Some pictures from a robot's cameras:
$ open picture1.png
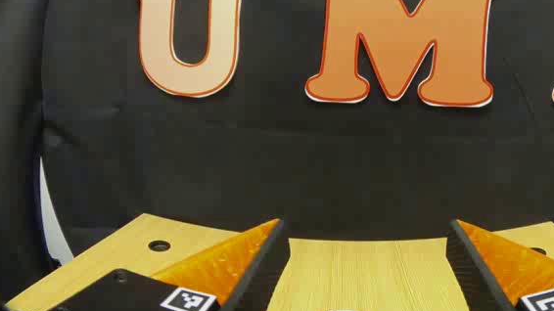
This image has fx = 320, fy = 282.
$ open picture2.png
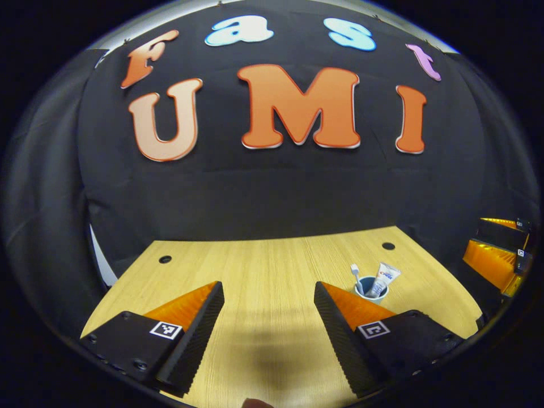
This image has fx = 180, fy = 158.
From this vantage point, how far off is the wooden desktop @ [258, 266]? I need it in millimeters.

449 millimeters

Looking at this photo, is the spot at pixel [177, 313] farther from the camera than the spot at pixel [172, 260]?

no

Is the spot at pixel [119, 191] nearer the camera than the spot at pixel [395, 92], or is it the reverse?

the spot at pixel [395, 92]

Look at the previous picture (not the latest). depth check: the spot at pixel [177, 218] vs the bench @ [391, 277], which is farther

the spot at pixel [177, 218]

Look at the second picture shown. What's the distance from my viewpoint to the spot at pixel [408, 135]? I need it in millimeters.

377 millimeters

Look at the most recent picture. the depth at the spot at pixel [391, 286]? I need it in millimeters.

330 millimeters

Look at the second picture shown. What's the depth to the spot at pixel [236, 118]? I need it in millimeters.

384 millimeters

